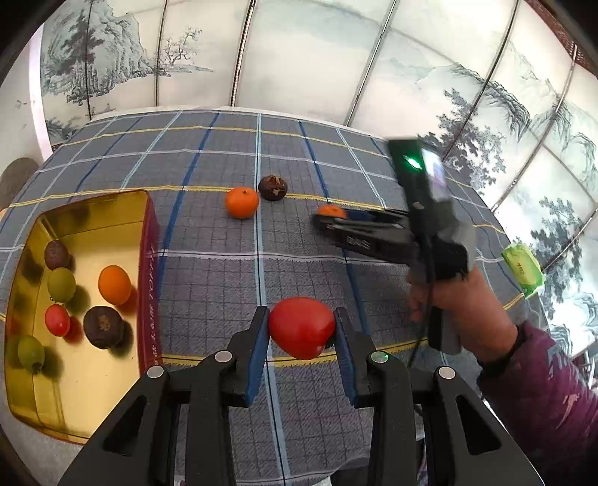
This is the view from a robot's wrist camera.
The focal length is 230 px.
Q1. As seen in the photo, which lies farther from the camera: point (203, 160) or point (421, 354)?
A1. Point (203, 160).

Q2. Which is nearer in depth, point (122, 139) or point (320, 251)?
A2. Point (320, 251).

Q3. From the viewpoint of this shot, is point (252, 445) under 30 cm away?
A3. Yes.

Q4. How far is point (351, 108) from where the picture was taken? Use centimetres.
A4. Approx. 81.2 cm.

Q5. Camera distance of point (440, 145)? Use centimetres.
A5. Approx. 83.4 cm.

